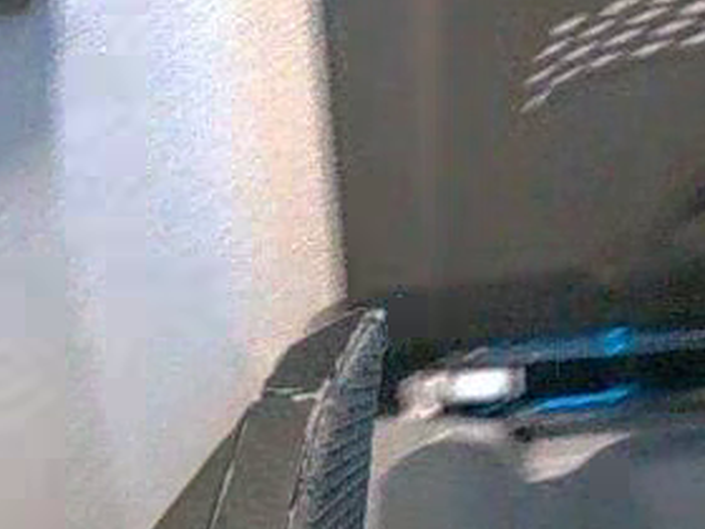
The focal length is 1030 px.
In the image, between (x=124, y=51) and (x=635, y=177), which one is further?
(x=124, y=51)

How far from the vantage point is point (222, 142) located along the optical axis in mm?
550

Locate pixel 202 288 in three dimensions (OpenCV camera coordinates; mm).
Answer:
(-80, 12, 576)

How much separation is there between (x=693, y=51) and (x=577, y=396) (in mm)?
141

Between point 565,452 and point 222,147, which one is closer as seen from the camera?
point 565,452

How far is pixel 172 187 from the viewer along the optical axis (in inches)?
22.01

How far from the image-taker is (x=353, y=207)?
38.4cm

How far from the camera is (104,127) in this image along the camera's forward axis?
1.783 ft

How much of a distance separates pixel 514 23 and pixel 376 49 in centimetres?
5.2

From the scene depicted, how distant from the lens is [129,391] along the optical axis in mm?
589

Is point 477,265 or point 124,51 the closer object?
point 477,265

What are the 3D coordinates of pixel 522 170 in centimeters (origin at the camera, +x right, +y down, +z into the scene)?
(6.5, -3.6, 38.6)

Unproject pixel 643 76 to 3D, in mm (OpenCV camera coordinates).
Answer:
(112, -72, 379)

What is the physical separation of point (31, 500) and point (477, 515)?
0.22 metres

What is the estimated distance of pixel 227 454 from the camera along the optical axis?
0.09 metres

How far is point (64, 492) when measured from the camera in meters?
0.52

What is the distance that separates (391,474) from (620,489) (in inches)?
3.86

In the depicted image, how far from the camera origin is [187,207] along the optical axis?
0.56 metres

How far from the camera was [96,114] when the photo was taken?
541mm

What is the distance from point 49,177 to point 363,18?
0.23 m
